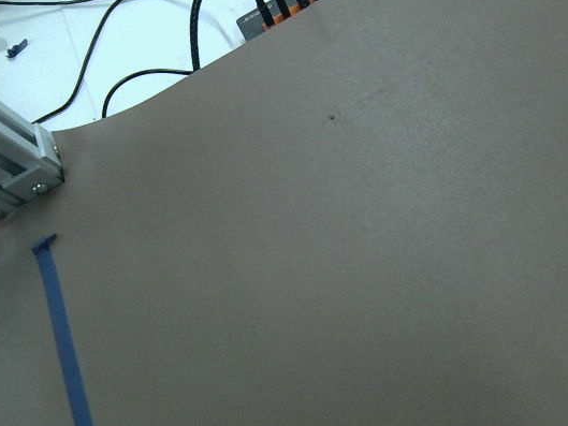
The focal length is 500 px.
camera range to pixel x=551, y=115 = 246 millimeters.
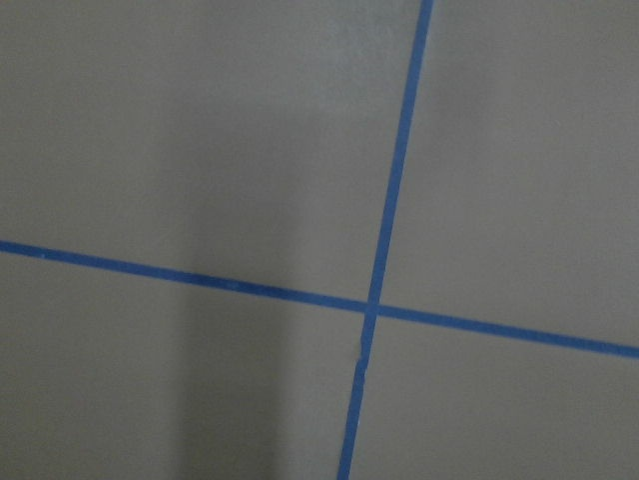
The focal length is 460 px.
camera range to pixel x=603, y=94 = 388 millimeters.
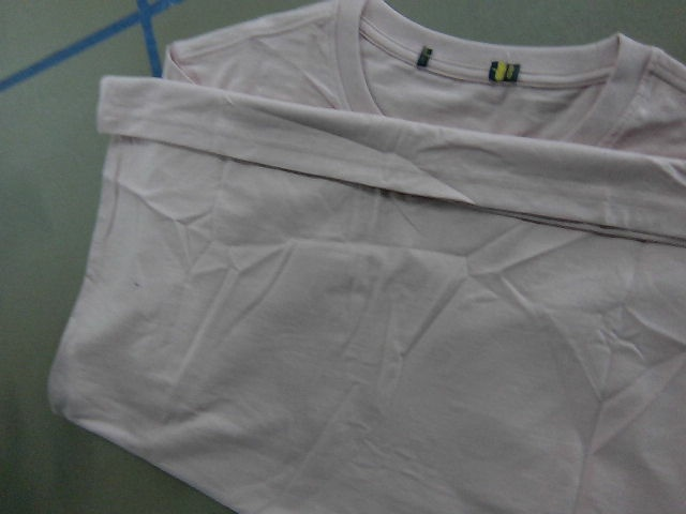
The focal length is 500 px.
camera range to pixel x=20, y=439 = 433 millimeters.
